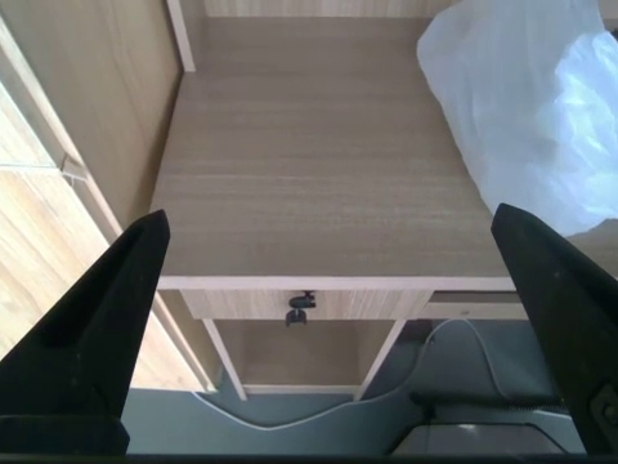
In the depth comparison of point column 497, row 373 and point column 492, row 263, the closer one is point column 492, row 263.
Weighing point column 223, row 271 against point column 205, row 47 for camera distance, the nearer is point column 223, row 271.
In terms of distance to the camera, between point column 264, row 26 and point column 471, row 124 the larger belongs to point column 264, row 26.
